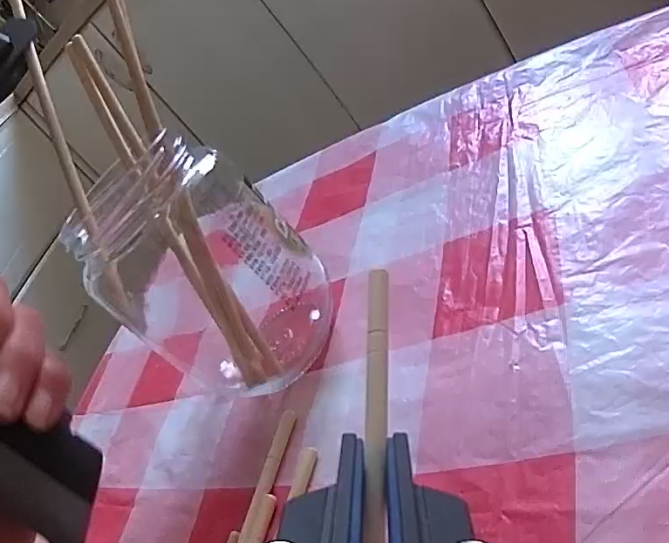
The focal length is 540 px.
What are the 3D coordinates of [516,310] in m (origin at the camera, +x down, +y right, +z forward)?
(0.014, 0.066, 0.188)

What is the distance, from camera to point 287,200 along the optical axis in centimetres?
38.4

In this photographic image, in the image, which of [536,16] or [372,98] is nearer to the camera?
[536,16]

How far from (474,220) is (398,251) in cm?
4.1

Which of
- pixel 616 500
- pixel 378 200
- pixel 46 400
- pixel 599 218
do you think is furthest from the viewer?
pixel 378 200

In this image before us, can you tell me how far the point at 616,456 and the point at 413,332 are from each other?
102 millimetres

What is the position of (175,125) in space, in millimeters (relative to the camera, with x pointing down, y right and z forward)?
(-358, -388, 1242)

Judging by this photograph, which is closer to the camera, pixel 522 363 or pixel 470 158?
pixel 522 363

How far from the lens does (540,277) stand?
0.191 m

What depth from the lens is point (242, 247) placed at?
0.218 m

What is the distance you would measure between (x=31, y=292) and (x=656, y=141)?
4.372 ft

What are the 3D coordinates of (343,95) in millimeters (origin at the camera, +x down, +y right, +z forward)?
(-372, 14, 1095)

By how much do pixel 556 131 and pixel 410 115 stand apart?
0.127m

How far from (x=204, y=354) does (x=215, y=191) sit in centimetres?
7.4

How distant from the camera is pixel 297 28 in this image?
100.0cm

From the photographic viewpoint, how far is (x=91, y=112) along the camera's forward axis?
1.258 meters

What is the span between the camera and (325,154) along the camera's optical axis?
397mm

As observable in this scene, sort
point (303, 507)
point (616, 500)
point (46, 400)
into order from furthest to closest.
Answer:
point (46, 400), point (616, 500), point (303, 507)

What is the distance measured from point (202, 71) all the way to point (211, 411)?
3.360 feet

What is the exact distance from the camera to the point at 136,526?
23.6 centimetres

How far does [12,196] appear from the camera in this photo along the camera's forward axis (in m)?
1.199

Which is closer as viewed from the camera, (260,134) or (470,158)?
(470,158)

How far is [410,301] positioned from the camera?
0.752 feet
